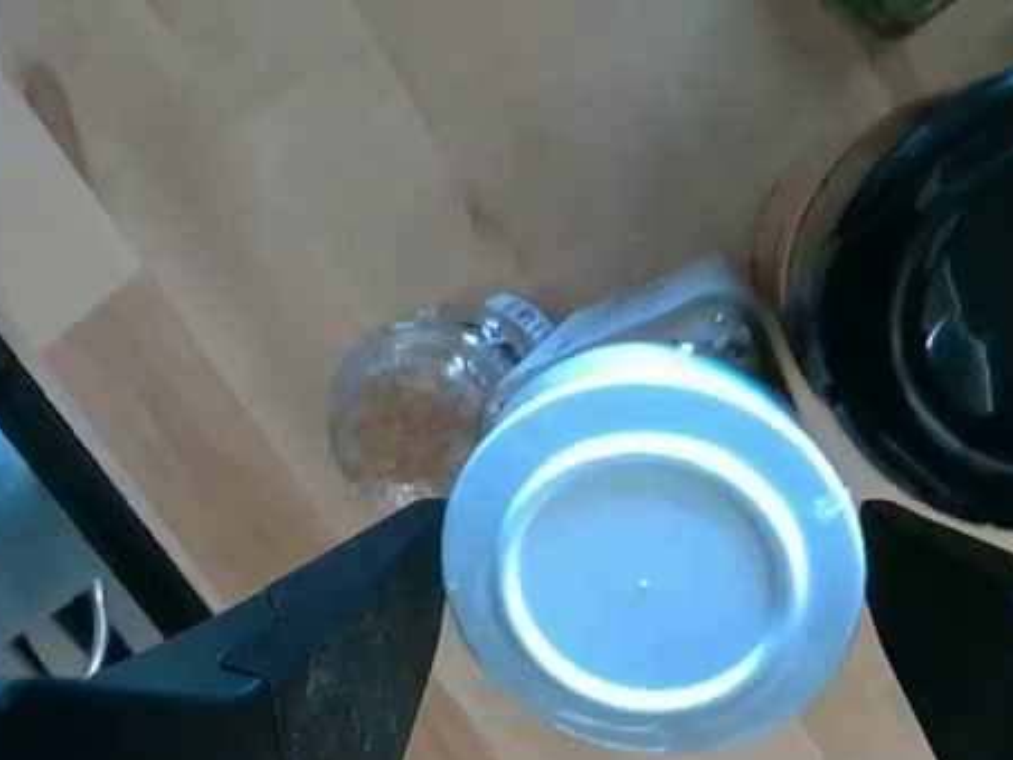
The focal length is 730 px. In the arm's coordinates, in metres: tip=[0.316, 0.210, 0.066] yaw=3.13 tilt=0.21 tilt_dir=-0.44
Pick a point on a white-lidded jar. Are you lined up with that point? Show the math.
White-lidded jar: pixel (640, 568)
Where the gripper would land: (652, 529)
Error right in the image ≈ 0.000 m
Error up in the image ≈ 0.006 m (measured parallel to the ground, though from here the point appears below the landing spot)
Image right, in the arm's axes = (cos(yaw), sin(yaw)) = (cos(3.13), sin(3.13)) = (-1.000, 0.012)
Image up, in the arm's axes = (-sin(yaw), cos(yaw)) = (-0.012, -1.000)
Move = error right · image right + error up · image up = 0.000 · (-1.000, 0.012) + 0.006 · (-0.012, -1.000) = (0.000, -0.006) m
Target = tip + move = (0.316, 0.210) + (0.000, -0.006) = (0.316, 0.204) m
Distance to move = √(0.000² + (-0.006)²) = 0.006 m
Lined up (within 0.02 m)? 0.006 < 0.02, so yes
